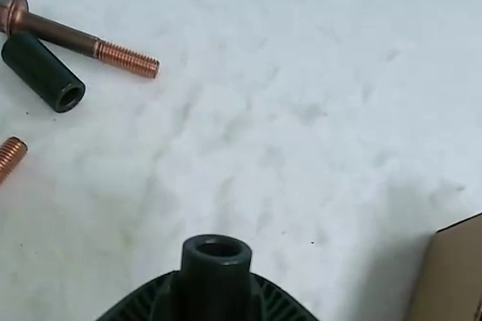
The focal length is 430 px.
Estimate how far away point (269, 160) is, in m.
0.21
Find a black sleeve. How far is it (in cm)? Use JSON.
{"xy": [214, 300], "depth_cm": 12.0}
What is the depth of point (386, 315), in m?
0.20
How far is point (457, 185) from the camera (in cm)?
22.9
